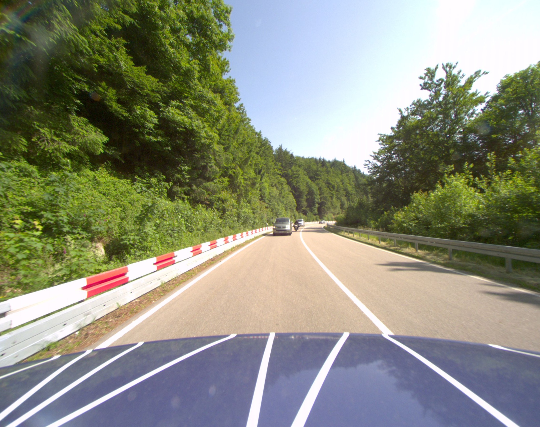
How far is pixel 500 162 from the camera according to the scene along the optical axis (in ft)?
70.5

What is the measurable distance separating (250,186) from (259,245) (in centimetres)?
1778

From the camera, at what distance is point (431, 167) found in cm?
2794

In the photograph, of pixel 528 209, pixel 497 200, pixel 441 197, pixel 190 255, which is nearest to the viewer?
pixel 190 255

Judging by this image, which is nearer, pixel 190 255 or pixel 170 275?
pixel 170 275

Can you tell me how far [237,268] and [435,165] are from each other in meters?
31.4

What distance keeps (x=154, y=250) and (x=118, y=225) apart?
66.7 inches

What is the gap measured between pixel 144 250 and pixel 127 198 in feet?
14.1

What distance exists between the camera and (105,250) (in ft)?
22.5

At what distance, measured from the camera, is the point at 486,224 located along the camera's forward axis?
9.56 meters

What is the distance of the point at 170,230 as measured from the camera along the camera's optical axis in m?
9.50

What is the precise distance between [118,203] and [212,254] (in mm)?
4395

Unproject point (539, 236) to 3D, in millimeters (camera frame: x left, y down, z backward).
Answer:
(-9400, 801, -7488)

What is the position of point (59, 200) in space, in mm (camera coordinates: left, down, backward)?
(5505, -323, -5820)

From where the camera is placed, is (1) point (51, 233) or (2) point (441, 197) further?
(2) point (441, 197)

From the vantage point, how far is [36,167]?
741 centimetres

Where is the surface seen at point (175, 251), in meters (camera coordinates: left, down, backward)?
(3.26, 1.31, -7.55)

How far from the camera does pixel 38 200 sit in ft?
20.0

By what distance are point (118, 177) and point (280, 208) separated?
4614cm

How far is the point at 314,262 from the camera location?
27.7 feet

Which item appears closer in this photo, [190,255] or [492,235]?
[190,255]

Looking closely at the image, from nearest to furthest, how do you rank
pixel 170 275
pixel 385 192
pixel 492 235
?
pixel 170 275 → pixel 492 235 → pixel 385 192

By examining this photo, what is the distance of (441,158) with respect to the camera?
30.9m
